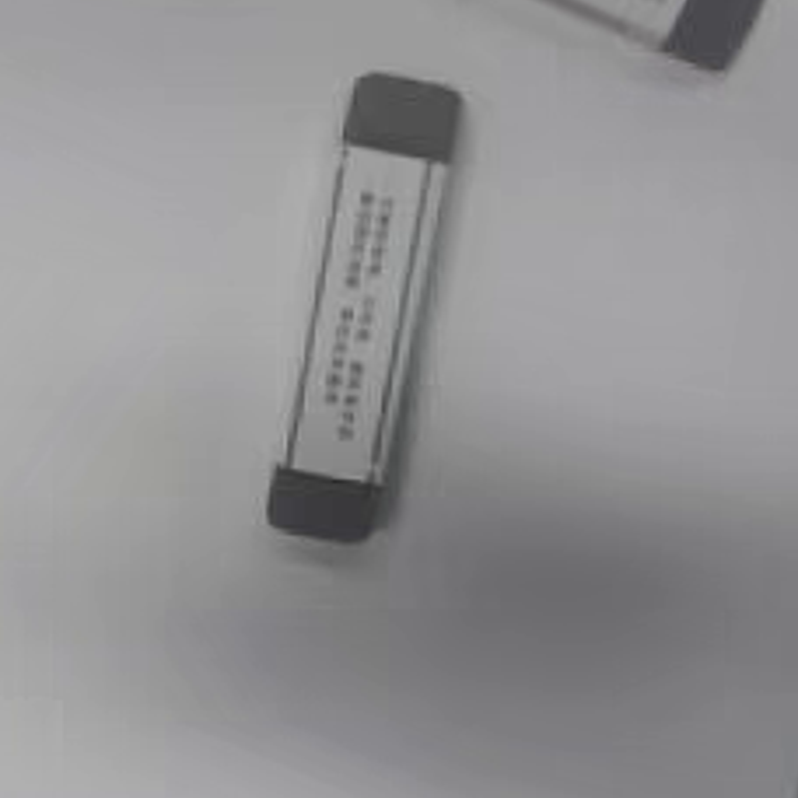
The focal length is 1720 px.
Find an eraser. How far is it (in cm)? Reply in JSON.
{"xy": [400, 124], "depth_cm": 24.4}
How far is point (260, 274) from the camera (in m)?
0.251
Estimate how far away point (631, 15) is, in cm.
23.4
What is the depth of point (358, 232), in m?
0.243
